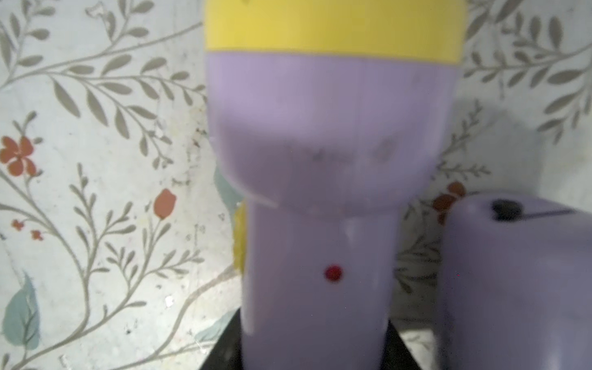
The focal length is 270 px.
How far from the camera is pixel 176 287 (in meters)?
0.102

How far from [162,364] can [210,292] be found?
0.123 ft

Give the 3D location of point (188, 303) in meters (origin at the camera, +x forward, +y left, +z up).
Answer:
(0.103, 0.038, -0.039)

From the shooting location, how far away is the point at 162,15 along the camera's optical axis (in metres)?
0.076

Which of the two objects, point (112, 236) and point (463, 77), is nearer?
point (463, 77)

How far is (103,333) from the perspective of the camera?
0.111 m

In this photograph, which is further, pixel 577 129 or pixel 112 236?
pixel 112 236

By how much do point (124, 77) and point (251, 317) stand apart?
72 mm

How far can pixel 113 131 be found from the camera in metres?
0.087

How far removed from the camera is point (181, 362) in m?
0.112

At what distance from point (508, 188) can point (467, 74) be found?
0.035 metres

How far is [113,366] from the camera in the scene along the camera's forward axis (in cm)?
11.5

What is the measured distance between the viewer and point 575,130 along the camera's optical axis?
0.072m

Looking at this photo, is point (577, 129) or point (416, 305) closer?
point (577, 129)

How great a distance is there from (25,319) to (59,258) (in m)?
0.031

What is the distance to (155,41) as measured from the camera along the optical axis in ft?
0.256

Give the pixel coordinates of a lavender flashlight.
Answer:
(323, 164)

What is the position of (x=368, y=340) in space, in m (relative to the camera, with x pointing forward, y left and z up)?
(0.066, -0.017, -0.034)
